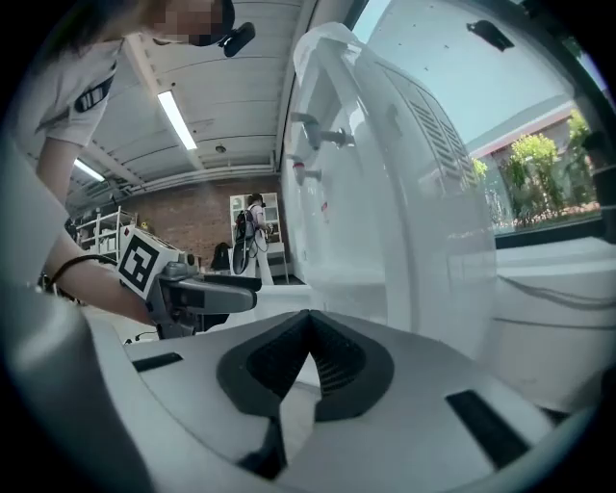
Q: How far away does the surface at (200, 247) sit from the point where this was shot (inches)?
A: Its depth is about 111.5 inches.
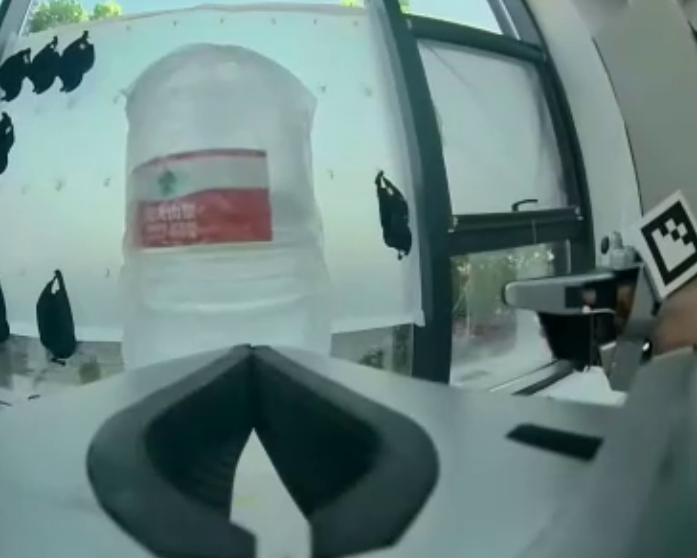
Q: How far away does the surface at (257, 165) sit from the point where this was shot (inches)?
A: Its depth is about 10.7 inches.
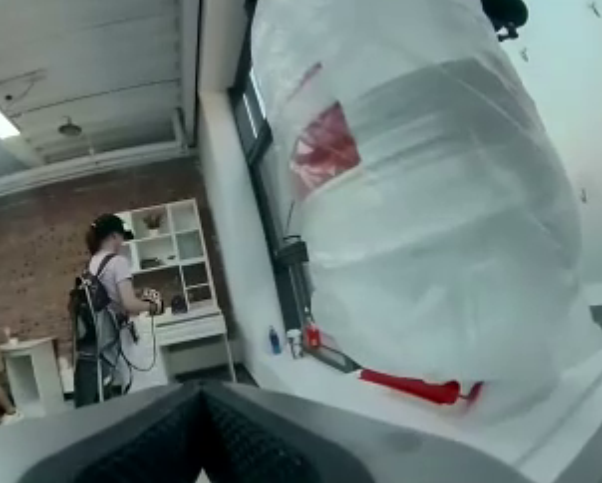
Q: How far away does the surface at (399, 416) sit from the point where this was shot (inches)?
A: Its depth is about 9.9 inches.
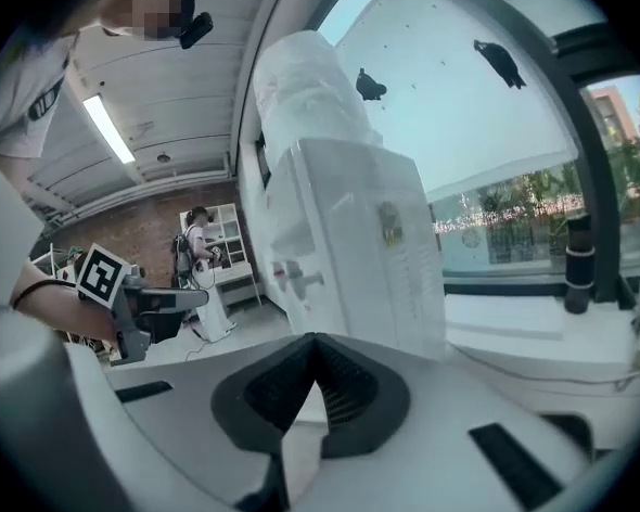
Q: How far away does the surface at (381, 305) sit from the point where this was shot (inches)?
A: Its depth is about 8.5 inches.
